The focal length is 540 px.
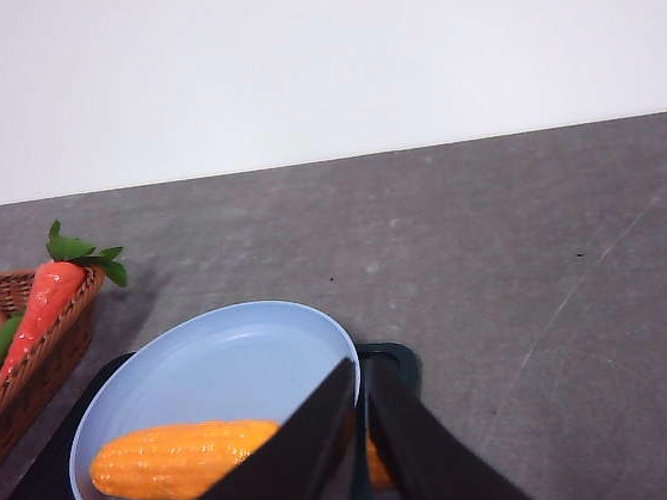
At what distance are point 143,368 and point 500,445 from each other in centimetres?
27.1

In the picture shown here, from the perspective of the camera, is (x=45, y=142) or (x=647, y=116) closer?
(x=647, y=116)

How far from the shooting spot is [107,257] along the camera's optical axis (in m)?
0.51

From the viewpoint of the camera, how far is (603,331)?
15.21 inches

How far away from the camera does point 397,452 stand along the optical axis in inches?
3.13

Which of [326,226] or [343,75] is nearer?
[326,226]

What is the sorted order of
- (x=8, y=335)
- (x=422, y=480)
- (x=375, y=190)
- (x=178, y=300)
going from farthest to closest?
(x=375, y=190) → (x=178, y=300) → (x=8, y=335) → (x=422, y=480)

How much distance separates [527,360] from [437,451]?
12.97 inches

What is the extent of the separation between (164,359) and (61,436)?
0.09 metres

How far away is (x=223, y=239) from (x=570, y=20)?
18.85 inches

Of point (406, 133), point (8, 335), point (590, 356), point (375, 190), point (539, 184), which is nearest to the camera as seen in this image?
point (590, 356)

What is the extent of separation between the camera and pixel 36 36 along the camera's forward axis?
2.398ft

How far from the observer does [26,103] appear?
787 mm

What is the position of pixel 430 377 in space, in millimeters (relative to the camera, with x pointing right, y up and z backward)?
(70, -93, -389)

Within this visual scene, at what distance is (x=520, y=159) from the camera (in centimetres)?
63.9

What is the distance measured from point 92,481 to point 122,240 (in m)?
0.39

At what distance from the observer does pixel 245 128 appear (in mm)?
755

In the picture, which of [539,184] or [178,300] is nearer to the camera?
[178,300]

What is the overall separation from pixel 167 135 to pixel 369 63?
0.31 meters

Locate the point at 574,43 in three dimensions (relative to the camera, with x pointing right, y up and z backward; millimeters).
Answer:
(287, 246, -630)

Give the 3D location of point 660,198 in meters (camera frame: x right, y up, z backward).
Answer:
(0.315, 0.049, -0.507)

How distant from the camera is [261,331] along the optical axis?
446 mm

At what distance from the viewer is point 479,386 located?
37.2 centimetres
